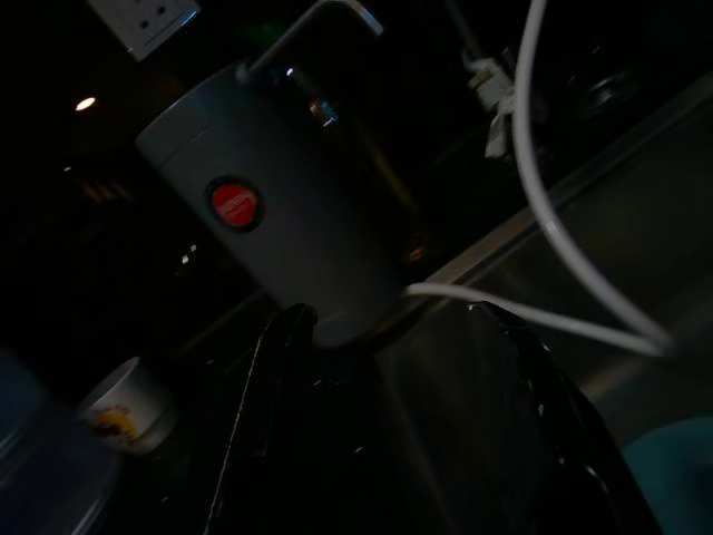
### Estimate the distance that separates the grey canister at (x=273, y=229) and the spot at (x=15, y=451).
Estimated: 29.4cm.

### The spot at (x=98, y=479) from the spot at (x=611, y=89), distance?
Just about 64.6cm.

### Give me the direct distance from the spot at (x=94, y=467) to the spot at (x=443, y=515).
roughly 35.8cm

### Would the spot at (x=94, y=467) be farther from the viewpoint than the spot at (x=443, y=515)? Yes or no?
yes

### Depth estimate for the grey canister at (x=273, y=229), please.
Maybe 35.0cm.

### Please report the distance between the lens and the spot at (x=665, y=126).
41.9cm or so.

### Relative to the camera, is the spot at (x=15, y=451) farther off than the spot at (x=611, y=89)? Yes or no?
no

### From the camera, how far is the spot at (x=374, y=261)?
Close to 39.8cm.

